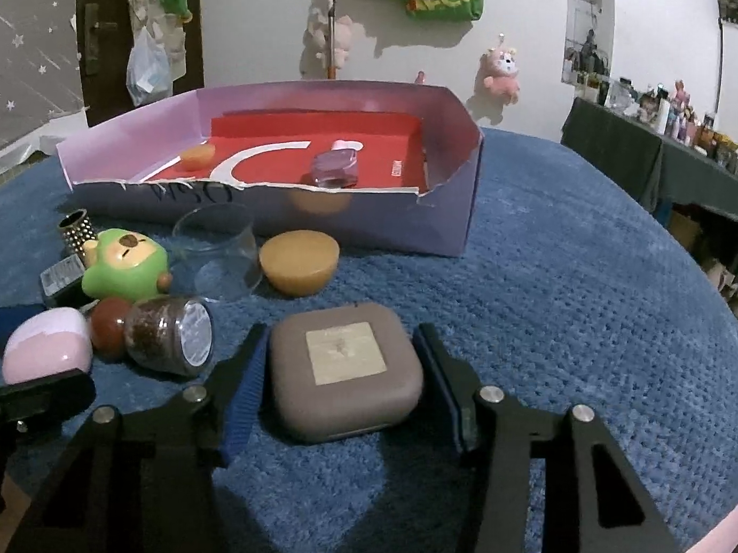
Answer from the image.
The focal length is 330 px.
Is the breadth of the tan round lid at (297, 260) smaller than 2 in?
Yes.
What's the camera depth reading for the tan round lid at (297, 260), in inches? Roughly is fine.
6
Find the distance between the brown case at (339, 409) and the camera. [inches] Roughly is fine.
3
